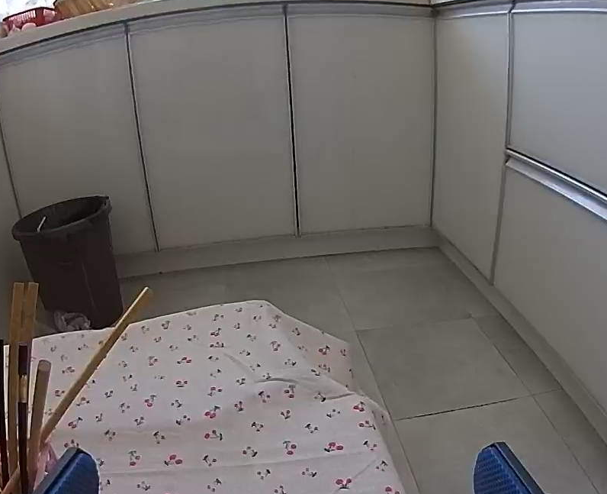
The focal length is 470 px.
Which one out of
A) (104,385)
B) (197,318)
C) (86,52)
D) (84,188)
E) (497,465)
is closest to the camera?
(497,465)

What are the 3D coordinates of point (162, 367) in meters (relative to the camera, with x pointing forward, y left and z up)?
(0.519, 0.166, -0.138)

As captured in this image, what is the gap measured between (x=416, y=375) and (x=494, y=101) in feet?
2.01

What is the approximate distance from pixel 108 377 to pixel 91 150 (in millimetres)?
855

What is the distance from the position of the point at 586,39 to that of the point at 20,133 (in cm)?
132.1

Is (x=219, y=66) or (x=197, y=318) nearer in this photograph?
(x=197, y=318)

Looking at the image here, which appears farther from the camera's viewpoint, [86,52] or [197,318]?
[86,52]

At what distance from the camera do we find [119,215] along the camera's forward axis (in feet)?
4.09

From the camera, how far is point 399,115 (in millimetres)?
1254

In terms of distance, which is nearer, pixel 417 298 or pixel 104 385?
pixel 104 385

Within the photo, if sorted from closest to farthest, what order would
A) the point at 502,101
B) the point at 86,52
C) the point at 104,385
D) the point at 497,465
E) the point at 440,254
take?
the point at 497,465 → the point at 104,385 → the point at 502,101 → the point at 86,52 → the point at 440,254

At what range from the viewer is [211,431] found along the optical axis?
1.385 feet

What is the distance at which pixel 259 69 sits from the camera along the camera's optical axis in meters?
1.16

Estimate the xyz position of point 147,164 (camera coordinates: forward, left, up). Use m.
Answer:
(1.207, 0.414, 0.231)

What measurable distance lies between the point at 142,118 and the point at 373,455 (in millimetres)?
1048

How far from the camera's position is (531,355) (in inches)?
36.65

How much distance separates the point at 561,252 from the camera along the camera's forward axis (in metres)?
0.77

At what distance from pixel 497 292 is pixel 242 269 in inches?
28.14

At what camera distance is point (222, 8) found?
1080 millimetres

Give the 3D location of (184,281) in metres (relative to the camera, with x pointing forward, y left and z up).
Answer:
(1.316, 0.339, -0.094)

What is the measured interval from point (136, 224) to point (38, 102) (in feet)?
1.49

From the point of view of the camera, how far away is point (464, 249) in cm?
119.8

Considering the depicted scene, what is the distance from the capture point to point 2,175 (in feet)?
3.61
